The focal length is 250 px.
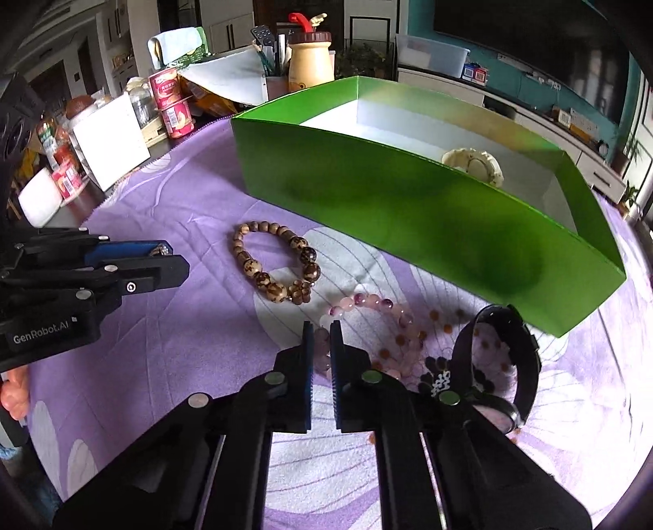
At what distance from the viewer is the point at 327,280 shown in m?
0.15

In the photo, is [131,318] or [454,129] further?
[454,129]

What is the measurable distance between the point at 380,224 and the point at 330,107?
7.05 inches

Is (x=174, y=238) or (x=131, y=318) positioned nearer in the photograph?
(x=131, y=318)

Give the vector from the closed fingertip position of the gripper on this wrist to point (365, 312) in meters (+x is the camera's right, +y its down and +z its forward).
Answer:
(0.022, -0.010, 0.008)

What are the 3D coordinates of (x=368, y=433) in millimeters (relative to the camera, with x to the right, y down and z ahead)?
(21, 79, 97)

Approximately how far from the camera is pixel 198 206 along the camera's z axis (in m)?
0.20

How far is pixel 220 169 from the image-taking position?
0.24m

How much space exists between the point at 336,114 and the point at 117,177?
0.33 meters

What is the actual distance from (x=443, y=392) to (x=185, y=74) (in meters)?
0.41

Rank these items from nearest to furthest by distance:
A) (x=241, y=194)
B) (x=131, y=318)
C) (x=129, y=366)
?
(x=129, y=366) → (x=131, y=318) → (x=241, y=194)

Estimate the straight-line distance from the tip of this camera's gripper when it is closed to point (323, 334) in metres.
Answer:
0.001

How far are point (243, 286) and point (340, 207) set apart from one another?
78 mm

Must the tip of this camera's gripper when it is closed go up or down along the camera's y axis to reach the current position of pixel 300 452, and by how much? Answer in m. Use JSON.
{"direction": "down", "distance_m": 0.050}

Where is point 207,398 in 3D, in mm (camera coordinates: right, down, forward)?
(-36, 42, 65)

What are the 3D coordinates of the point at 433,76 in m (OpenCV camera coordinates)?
(0.713, -1.221, 1.160)

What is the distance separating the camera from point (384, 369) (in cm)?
11.7

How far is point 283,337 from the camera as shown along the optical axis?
129mm

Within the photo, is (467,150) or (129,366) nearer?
(129,366)

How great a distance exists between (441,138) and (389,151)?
0.21 meters

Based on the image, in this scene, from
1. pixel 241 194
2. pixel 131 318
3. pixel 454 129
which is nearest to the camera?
pixel 131 318

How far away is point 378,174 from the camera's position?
0.12m

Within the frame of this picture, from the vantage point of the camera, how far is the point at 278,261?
161 millimetres

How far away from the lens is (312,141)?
12.9 centimetres

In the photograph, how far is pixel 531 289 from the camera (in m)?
0.11

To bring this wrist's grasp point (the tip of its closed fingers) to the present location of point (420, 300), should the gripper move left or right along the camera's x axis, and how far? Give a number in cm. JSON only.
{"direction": "right", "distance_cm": 5.7}

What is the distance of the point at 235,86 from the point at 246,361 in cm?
38.7
